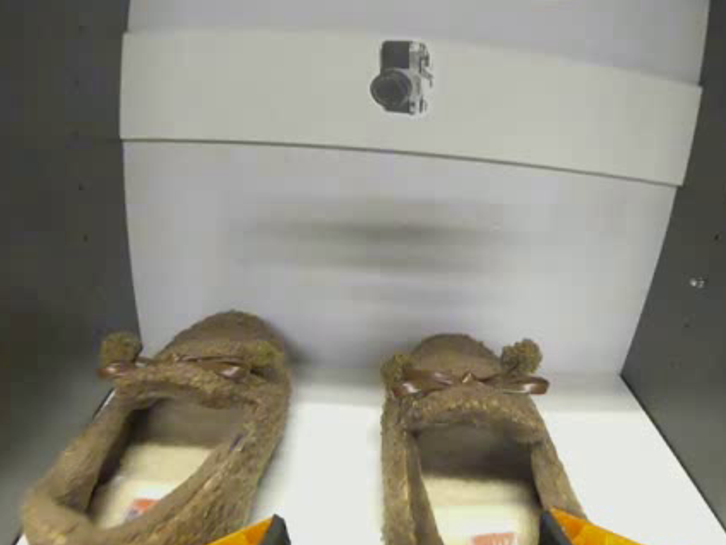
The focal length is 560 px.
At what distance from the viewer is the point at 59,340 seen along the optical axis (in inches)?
9.84

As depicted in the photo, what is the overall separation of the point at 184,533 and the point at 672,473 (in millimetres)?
258

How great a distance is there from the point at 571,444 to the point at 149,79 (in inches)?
13.27

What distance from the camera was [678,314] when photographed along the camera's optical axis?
0.293 metres

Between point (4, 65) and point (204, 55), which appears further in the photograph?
point (204, 55)

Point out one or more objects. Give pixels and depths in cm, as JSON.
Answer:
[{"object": "pale shelf", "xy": [410, 105], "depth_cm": 28.9}]

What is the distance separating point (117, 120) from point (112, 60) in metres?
0.040

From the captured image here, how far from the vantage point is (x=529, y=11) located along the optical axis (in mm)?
265

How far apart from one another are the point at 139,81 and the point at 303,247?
148 millimetres

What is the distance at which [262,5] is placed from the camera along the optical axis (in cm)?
26.9

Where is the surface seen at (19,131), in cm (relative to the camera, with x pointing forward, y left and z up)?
(19.8, 14.6, 6.9)

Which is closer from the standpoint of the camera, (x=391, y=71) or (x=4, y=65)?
(x=4, y=65)

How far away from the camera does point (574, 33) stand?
268 mm

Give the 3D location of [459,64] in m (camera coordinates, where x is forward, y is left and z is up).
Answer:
(0.279, -0.050, 0.128)

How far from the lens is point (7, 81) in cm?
18.1

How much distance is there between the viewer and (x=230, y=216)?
317mm

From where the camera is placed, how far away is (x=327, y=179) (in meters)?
0.307
